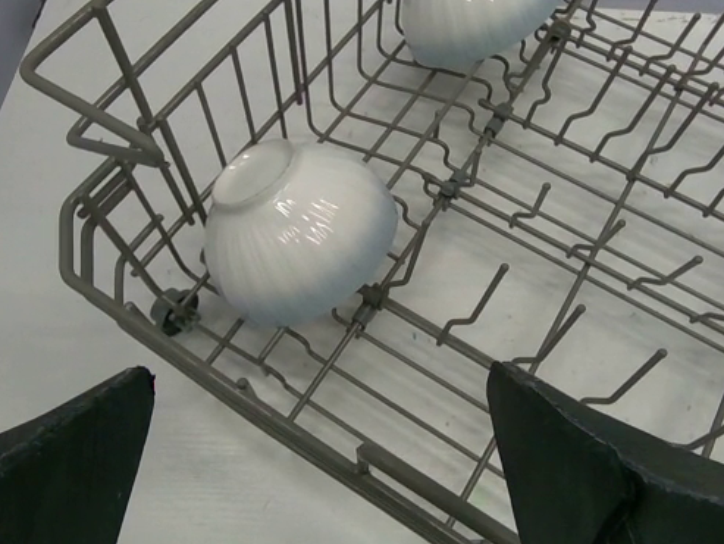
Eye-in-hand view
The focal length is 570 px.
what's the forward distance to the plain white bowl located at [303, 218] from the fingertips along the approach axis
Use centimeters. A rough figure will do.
around 14 cm
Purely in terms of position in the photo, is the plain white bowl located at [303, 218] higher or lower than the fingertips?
higher
